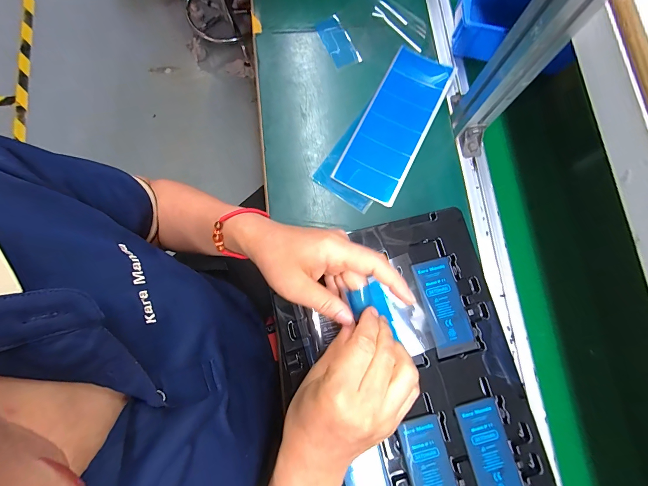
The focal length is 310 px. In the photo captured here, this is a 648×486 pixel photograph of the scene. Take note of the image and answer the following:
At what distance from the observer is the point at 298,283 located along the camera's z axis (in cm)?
25.4

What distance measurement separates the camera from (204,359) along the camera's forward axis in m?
0.269

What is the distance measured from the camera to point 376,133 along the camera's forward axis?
475 millimetres

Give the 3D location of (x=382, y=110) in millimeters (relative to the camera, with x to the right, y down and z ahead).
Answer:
(91, -208, 481)

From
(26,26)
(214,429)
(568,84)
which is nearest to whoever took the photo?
(214,429)

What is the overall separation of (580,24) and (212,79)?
138.0 centimetres

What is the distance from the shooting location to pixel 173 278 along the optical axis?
0.275 metres

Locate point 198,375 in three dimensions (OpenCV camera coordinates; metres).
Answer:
(-0.105, 0.111, 0.257)

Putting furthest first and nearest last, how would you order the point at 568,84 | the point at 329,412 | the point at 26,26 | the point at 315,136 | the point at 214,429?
the point at 26,26
the point at 568,84
the point at 315,136
the point at 214,429
the point at 329,412

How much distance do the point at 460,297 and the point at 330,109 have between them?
340 millimetres

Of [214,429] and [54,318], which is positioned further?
[214,429]

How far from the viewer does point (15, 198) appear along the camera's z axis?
19.1 centimetres

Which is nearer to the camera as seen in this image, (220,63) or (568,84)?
(568,84)

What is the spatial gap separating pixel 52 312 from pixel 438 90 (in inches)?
21.14

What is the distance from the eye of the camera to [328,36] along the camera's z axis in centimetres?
51.3

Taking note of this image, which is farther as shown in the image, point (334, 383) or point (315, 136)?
point (315, 136)

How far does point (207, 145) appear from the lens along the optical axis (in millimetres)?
1489

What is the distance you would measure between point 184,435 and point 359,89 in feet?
1.620

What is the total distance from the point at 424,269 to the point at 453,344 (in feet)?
0.271

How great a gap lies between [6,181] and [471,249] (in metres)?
0.399

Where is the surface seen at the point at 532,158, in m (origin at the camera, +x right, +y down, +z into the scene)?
(0.498, -0.201, 0.730)

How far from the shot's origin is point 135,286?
0.237m

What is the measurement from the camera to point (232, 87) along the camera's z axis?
52.97 inches
